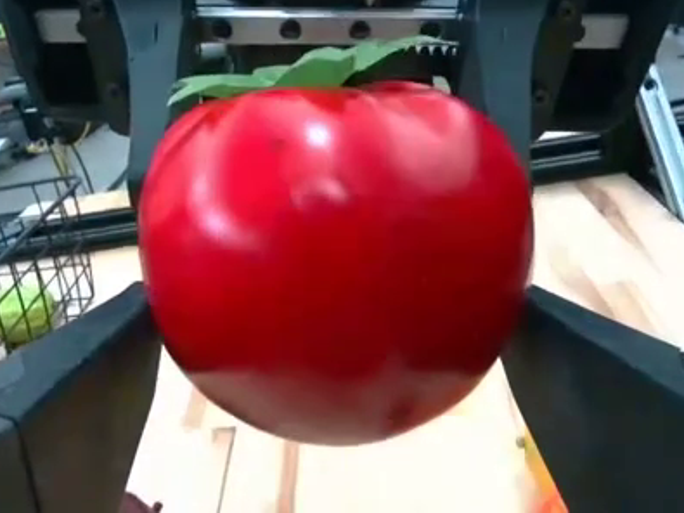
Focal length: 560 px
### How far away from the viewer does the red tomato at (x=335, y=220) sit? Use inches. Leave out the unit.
2.9

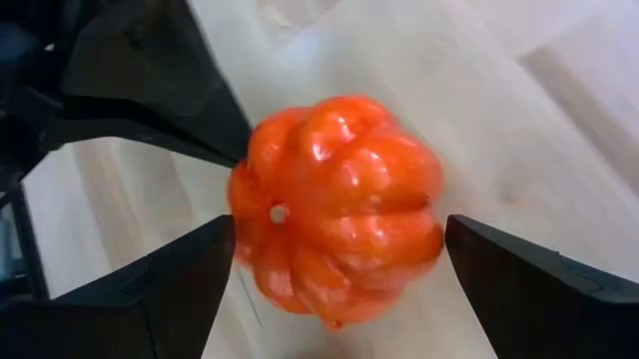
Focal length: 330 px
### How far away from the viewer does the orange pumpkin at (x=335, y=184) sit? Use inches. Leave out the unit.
3.8

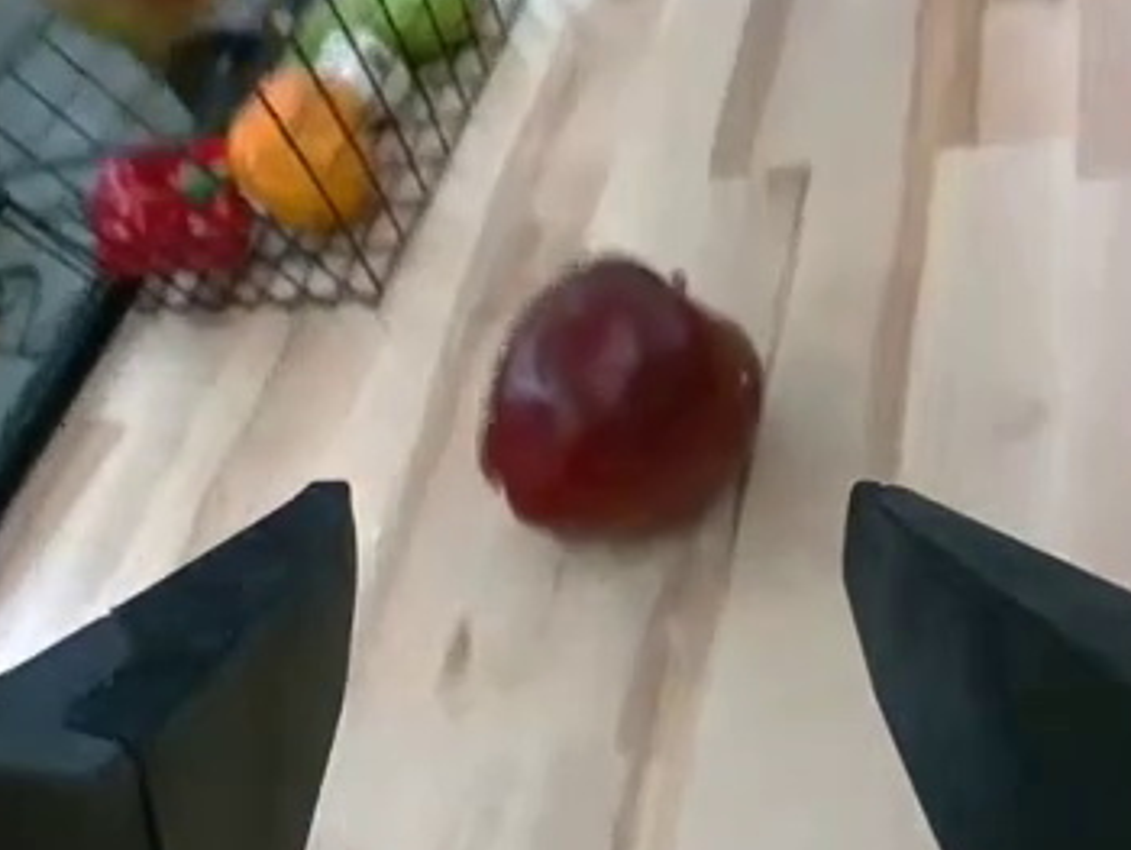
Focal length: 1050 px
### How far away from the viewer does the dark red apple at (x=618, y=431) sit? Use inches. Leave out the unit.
11.2

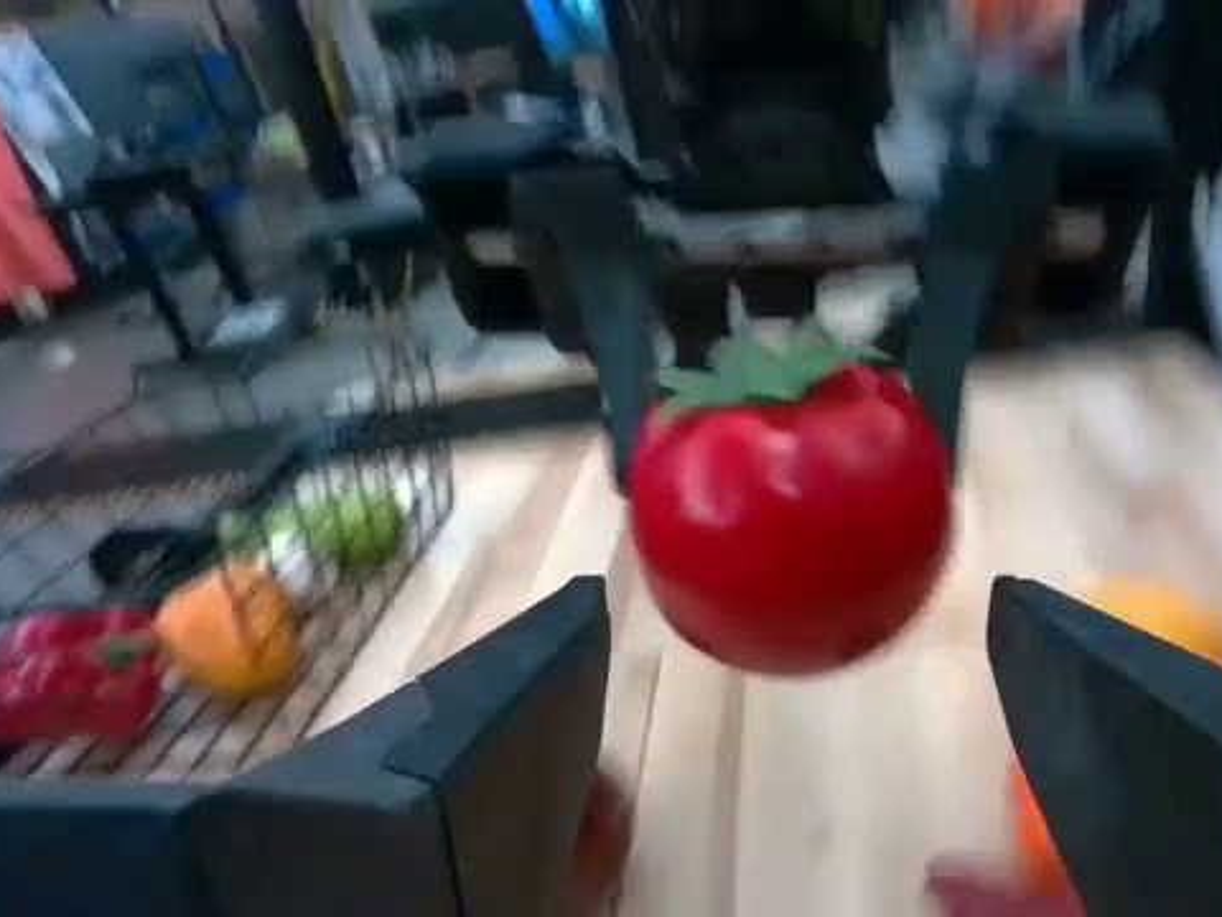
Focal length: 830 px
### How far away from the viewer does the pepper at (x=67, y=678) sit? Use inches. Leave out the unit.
15.9

